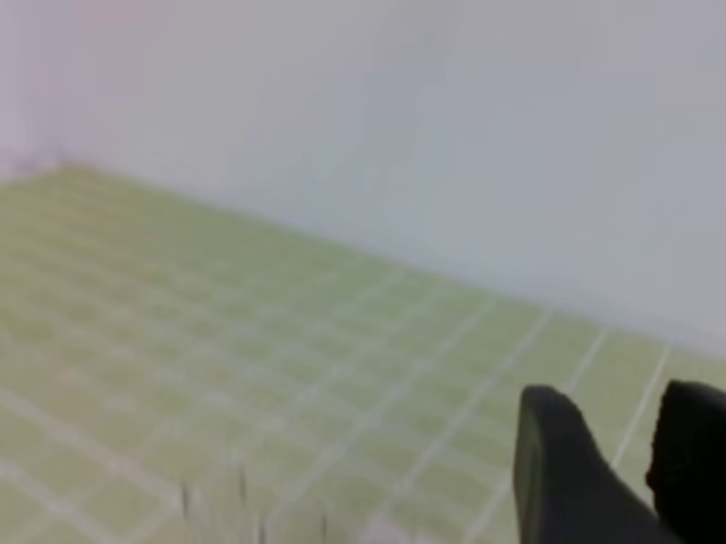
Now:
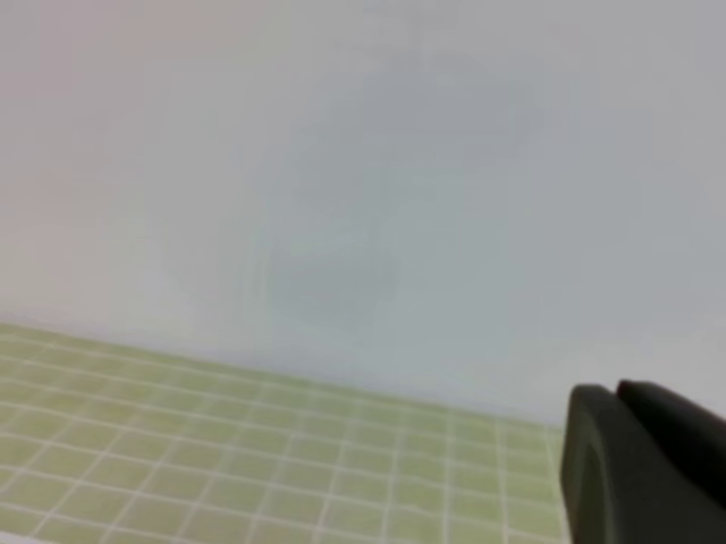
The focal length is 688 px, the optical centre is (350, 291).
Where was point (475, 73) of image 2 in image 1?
out of view
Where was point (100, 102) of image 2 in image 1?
[586, 17]
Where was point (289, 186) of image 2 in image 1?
out of view
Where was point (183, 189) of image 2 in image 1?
[692, 139]
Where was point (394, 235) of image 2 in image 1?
out of view
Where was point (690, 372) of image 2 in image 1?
out of view
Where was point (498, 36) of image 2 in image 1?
out of view
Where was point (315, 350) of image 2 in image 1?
out of view
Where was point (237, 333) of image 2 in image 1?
out of view
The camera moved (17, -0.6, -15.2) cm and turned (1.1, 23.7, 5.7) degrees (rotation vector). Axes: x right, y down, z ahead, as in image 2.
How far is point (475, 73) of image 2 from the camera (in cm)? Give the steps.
Match in image 1: out of view, so can't triangulate
Depth ~ 56.0 cm
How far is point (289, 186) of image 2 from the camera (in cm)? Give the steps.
Match in image 1: out of view, so can't triangulate
Depth ~ 62.3 cm
